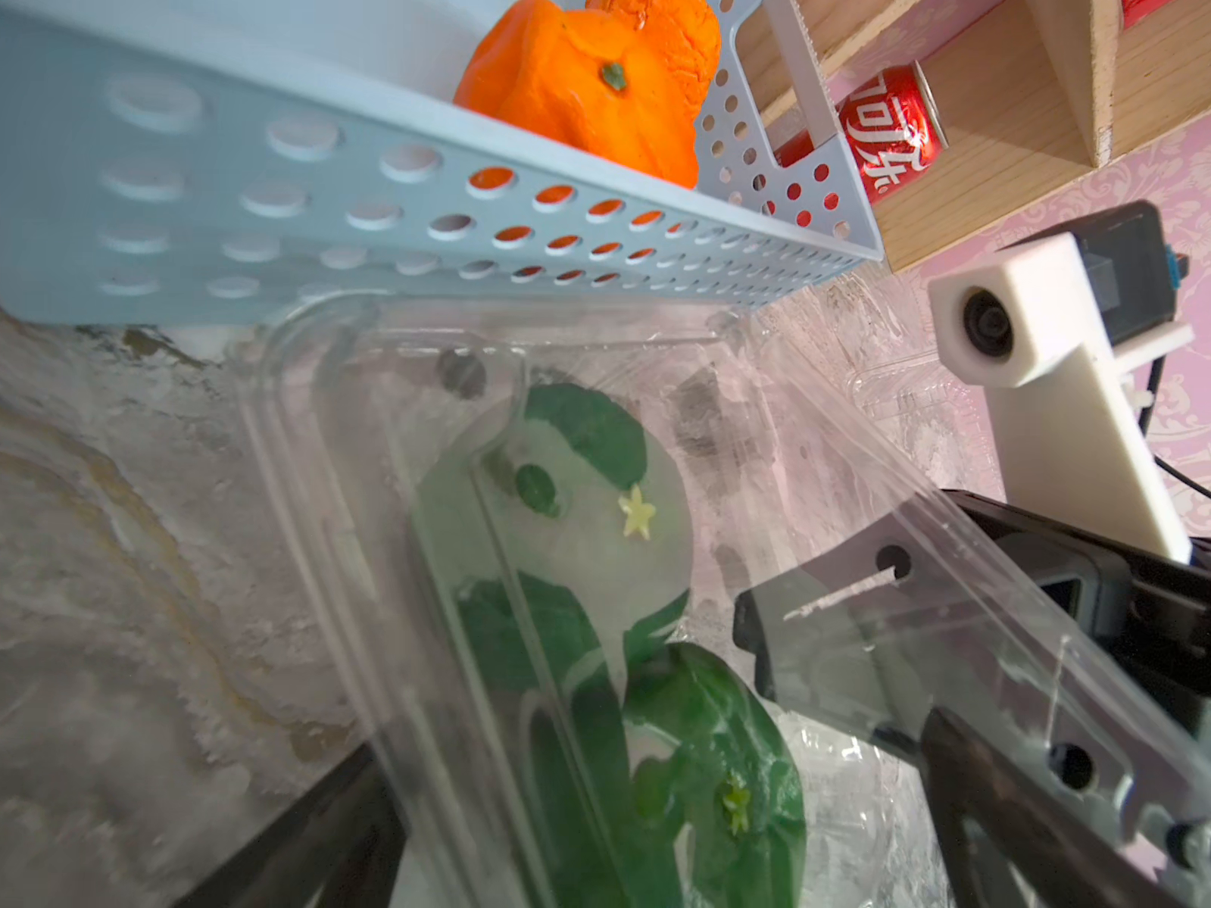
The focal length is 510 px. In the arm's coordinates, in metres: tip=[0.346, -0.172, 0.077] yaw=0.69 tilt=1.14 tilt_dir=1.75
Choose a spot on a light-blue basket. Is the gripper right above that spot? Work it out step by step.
Light-blue basket: pixel (210, 162)
Where the gripper would land: (491, 728)
Offset right in the picture ≈ -0.088 m
Offset up in the picture ≈ 0.068 m
Picture right, in the arm's axes = (cos(yaw), sin(yaw)) = (cos(0.69), sin(0.69)) = (0.771, 0.637)
Picture up, in the arm's axes = (-sin(yaw), cos(yaw)) = (-0.637, 0.771)
Move = offset right · picture right + offset up · picture up = -0.088 · (0.771, 0.637) + 0.068 · (-0.637, 0.771) = (-0.111, -0.004) m
New position = tip + move = (0.346, -0.172) + (-0.111, -0.004) = (0.235, -0.176) m
Distance to move = √((-0.111)² + (-0.004)²) = 0.111 m
Lined up (within 0.02 m)? 0.111 ≥ 0.02, so no
